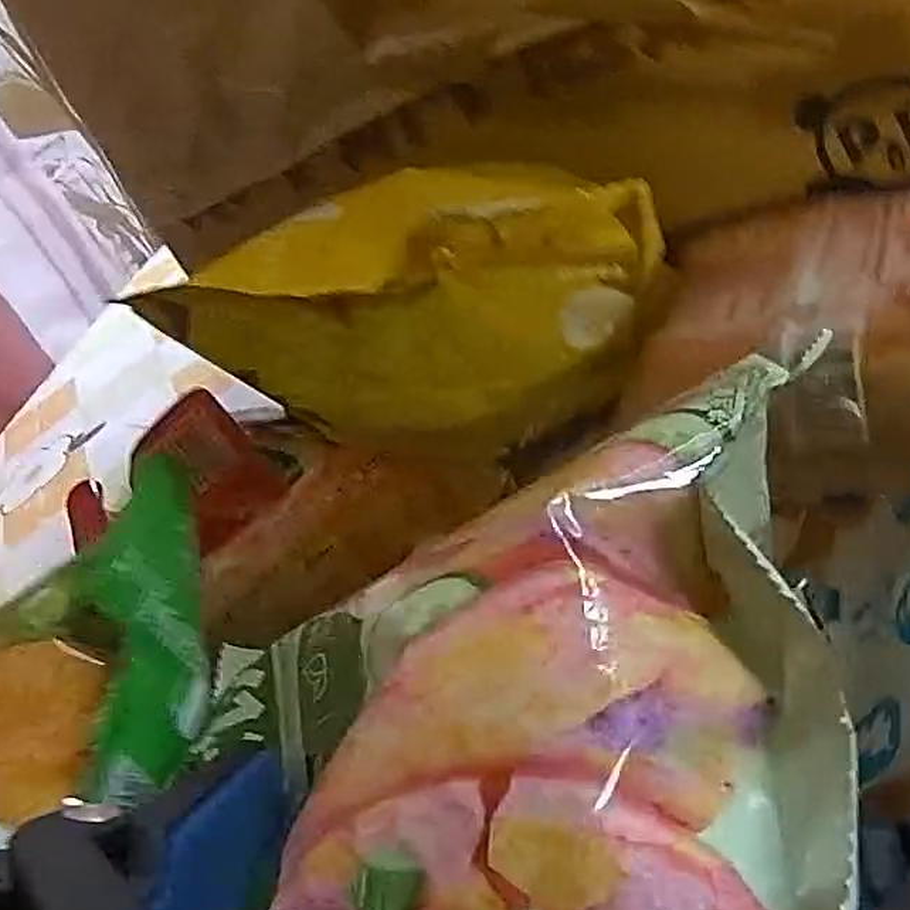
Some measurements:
### Find a yellow bag and give the pixel.
column 434, row 308

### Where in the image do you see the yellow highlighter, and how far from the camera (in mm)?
Not in the image

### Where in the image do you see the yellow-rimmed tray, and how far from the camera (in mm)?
Can't see any yellow-rimmed tray

